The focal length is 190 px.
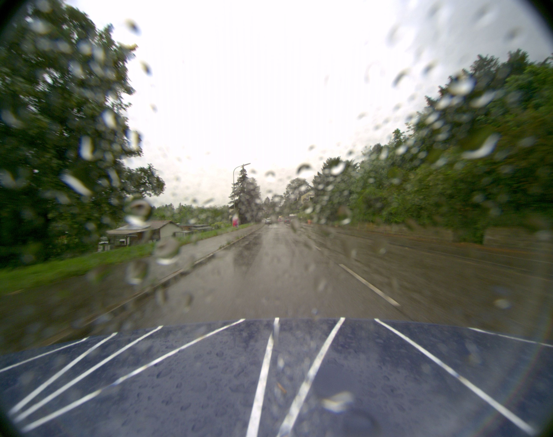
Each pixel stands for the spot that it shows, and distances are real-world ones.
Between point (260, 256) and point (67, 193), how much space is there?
24.9 ft

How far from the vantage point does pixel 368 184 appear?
2140 cm

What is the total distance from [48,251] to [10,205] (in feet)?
9.30

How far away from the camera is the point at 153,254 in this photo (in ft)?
26.5

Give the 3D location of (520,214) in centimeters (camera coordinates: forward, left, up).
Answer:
(760, -950, 23)

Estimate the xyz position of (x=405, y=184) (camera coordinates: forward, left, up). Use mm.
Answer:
(14934, -9827, 2772)

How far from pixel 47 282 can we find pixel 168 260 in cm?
330

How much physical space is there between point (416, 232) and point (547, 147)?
7.79 m

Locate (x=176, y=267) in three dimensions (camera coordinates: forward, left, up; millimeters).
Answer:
(6493, 3369, -1567)

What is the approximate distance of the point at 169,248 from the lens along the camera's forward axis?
9.27 meters

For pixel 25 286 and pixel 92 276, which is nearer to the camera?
pixel 25 286

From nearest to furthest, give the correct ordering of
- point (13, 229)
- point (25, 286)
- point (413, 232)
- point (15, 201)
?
1. point (25, 286)
2. point (15, 201)
3. point (13, 229)
4. point (413, 232)

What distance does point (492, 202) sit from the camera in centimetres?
824

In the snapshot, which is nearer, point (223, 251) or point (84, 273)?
point (84, 273)

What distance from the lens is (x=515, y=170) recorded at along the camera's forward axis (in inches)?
261

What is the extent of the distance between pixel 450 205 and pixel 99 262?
602 inches

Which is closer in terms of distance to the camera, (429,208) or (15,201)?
(15,201)

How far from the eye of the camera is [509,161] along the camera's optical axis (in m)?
7.03

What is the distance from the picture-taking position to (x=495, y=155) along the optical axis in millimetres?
7249

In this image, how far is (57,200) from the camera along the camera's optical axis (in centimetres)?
640

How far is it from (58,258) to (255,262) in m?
9.18

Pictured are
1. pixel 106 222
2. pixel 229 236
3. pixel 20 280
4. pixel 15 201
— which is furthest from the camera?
pixel 229 236

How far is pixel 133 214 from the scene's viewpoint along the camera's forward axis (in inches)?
517
